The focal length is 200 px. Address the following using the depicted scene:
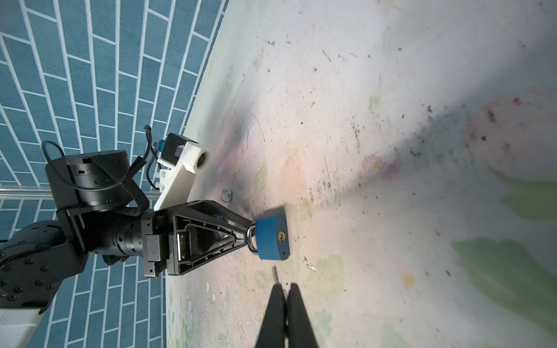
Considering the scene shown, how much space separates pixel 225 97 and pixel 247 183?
0.622 ft

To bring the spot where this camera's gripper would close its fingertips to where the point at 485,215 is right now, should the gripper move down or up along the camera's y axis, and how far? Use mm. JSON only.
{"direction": "up", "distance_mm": 35}

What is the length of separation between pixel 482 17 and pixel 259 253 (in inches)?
8.75

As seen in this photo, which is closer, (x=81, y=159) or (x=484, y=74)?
(x=484, y=74)

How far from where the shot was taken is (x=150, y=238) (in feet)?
0.622

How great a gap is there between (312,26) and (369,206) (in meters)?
0.180

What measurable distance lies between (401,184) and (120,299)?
3.114 feet

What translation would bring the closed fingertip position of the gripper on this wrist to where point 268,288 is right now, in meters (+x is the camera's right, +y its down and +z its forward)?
(-0.017, 0.068, 0.140)

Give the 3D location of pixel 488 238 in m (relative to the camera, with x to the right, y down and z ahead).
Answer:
(0.101, 0.026, 0.097)

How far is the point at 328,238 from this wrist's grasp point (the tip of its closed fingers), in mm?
86

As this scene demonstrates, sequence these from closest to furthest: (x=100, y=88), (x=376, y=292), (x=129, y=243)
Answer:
1. (x=376, y=292)
2. (x=129, y=243)
3. (x=100, y=88)

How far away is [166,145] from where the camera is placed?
216 millimetres

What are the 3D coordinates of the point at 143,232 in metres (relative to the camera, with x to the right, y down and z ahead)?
(-0.135, 0.045, 0.189)

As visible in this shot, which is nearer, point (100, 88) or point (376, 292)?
point (376, 292)

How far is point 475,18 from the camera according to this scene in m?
0.105

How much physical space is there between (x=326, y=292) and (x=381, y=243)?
0.067 meters

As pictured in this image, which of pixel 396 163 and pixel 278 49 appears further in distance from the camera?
pixel 278 49

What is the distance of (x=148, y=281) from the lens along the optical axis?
0.762m

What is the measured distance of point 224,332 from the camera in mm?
321

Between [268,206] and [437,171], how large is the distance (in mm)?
172

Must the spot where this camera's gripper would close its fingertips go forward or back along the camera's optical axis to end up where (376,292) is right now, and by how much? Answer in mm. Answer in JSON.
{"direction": "forward", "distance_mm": 42}

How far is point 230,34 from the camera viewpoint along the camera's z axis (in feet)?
1.237

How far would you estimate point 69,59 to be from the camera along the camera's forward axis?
411mm

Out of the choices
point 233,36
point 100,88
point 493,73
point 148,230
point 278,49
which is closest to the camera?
point 493,73

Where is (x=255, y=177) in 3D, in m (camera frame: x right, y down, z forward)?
(-0.039, -0.006, 0.272)

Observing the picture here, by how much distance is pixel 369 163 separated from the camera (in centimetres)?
14.6

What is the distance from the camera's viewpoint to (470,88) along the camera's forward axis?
0.344 ft
